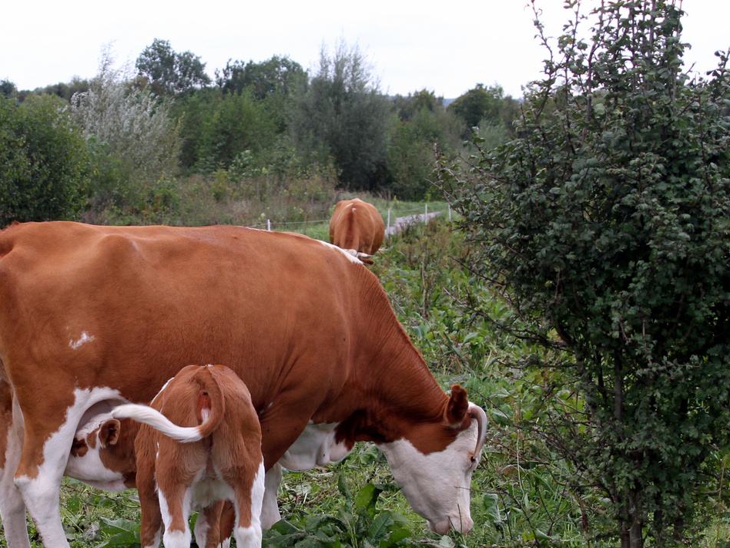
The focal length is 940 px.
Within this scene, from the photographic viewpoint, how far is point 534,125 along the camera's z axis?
357cm

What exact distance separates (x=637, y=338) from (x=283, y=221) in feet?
82.3

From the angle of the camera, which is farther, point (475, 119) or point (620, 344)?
point (475, 119)

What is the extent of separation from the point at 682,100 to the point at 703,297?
0.69 meters

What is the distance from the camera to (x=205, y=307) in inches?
202

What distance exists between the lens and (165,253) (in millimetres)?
5186

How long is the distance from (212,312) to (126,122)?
26.3m

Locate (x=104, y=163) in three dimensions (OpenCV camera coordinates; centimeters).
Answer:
(-691, -291, 2473)

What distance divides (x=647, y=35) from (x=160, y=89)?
262ft

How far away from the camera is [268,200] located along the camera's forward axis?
30275mm

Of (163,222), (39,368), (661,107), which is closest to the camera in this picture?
(661,107)

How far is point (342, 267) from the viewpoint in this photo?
19.1 feet

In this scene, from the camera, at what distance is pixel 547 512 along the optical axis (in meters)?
5.69

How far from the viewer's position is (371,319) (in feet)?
19.0

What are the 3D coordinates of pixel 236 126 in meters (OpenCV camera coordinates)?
(-6.38, -7.32, 46.73)

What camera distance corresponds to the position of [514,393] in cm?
789

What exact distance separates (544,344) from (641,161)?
809 millimetres

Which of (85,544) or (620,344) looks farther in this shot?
(85,544)

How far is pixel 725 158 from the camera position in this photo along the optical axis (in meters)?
3.39

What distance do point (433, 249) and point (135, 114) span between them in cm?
1729

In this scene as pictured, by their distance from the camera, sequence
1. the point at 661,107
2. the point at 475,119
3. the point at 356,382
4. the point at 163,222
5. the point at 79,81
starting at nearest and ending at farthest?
the point at 661,107 → the point at 356,382 → the point at 163,222 → the point at 79,81 → the point at 475,119

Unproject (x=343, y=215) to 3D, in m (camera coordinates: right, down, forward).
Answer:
(-0.39, -1.05, 17.07)

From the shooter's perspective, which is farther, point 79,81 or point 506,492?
point 79,81
